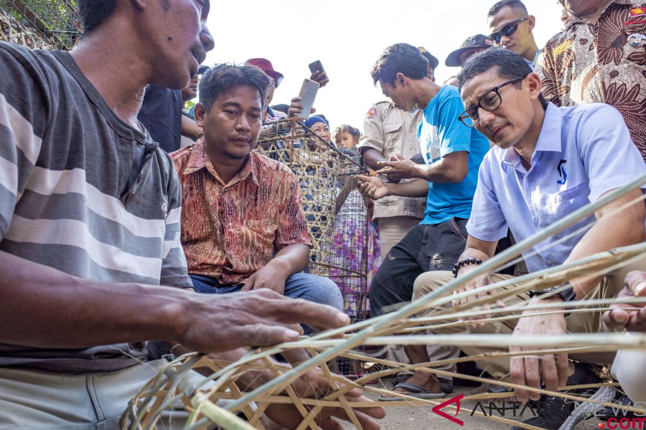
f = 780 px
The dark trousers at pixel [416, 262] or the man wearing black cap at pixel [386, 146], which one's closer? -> The dark trousers
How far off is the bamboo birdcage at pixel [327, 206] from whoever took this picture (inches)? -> About 135.3 in
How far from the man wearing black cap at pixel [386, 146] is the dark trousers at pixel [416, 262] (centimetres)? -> About 82.5 cm
